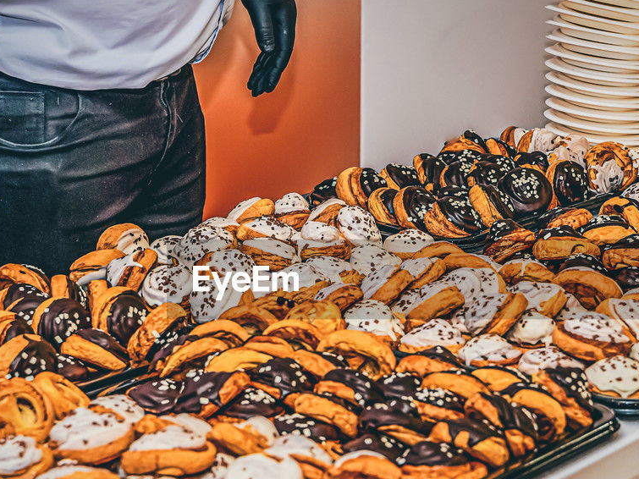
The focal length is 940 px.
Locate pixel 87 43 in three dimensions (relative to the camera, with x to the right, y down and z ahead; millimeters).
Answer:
(-425, -358, 1744)

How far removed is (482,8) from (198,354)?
1.66 meters

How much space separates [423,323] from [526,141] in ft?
4.05

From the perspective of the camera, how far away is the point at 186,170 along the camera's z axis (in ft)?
6.91

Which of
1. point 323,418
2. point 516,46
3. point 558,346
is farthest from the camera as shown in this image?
point 516,46

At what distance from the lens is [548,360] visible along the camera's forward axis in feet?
3.69

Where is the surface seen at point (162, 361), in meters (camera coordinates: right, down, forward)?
(-0.19, 0.15, 1.15)

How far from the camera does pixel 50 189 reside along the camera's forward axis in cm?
180

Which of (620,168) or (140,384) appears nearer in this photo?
(140,384)

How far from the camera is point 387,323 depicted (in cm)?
122

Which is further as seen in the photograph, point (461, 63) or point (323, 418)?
point (461, 63)

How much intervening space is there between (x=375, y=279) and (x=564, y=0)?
1364 mm

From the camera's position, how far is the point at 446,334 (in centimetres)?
120

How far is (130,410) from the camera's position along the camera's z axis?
98cm

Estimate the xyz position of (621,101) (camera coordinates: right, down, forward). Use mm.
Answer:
(780, -354, 2435)

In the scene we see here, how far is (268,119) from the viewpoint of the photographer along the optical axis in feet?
8.38

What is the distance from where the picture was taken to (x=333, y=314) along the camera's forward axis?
48.1 inches

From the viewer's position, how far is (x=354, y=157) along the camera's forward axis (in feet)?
8.49

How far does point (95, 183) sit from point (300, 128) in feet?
2.85

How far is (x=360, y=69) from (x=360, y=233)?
2.33 ft

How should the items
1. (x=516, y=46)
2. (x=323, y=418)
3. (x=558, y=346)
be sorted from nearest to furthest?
(x=323, y=418)
(x=558, y=346)
(x=516, y=46)

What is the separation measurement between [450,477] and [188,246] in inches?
28.5

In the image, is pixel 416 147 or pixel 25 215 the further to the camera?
pixel 416 147
